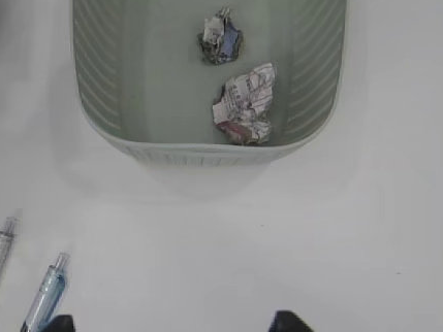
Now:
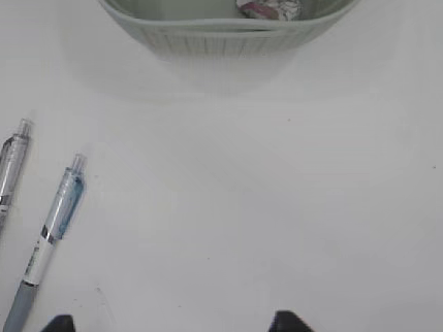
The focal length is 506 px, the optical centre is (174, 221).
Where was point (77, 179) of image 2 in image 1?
[60, 277]
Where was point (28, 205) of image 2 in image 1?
[9, 302]
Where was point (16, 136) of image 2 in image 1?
[0, 234]
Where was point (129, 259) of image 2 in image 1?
out of view
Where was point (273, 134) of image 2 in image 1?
[247, 238]
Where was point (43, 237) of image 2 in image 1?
out of view
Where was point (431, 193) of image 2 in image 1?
[396, 298]
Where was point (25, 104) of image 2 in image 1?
[13, 205]
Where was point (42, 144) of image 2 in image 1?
[28, 243]
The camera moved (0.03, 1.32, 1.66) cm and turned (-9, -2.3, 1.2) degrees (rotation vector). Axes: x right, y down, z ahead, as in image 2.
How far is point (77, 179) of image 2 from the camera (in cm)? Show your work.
Same point in image 1: (60, 277)
Lens distortion: small
With the camera's turn undone = (60, 277) rotated by (9, 2.3, -1.2) degrees = (82, 199)
Parallax in y = 199 - 179 = 20 px
Pixels from centre = 199 - 221 = -22 px
Depth = (focal length * move down - pixels from centre * move ahead) / parallax = (506 * 1.32 - (-22) * 1.66) / 20 = (667.92 - (-36.52)) / 20 = 704.44 / 20 = 35.2 cm
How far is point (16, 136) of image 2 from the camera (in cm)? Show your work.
Same point in image 1: (0, 234)
Lens distortion: small
With the camera's turn undone = (0, 234) rotated by (9, 2.3, -1.2) degrees = (21, 158)
Parallax in y = 158 - 136 = 22 px
Pixels from centre = 158 - 221 = -63 px
Depth = (focal length * move down - pixels from centre * move ahead) / parallax = (506 * 1.32 - (-63) * 1.66) / 22 = (667.92 - (-104.58)) / 22 = 772.5 / 22 = 35.1 cm
